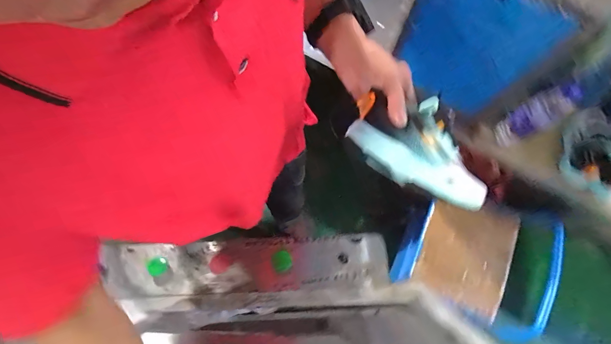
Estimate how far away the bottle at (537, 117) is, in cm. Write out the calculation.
Edge pixels: (495, 138), (580, 88)
Actual size ≈ 22.7 cm
Size in pixels = √((580 - 495)² + (138 - 88)²) = 99 px
Focal length ≈ 320 px
Depth = focal length × actual size / size in pixels = 320 × 22.7 / 99 = 73.4 cm
